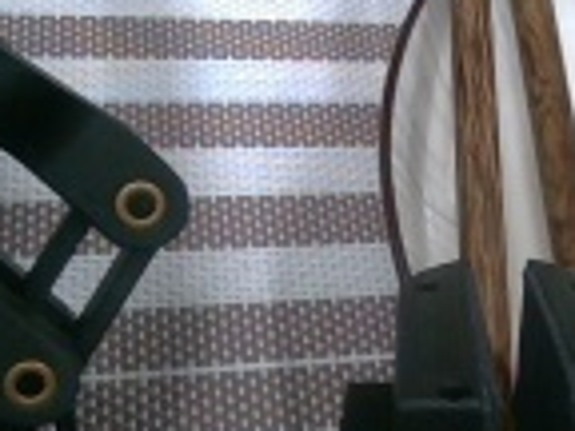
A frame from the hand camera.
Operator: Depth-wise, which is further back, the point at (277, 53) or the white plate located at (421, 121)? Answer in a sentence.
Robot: In this photo, of the point at (277, 53) and the white plate located at (421, 121), the more distant one is the point at (277, 53).
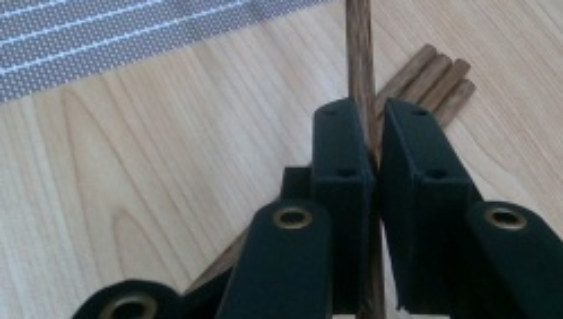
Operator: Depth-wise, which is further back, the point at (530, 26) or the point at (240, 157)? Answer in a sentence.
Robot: In this photo, of the point at (530, 26) and the point at (240, 157), the more distant one is the point at (530, 26).
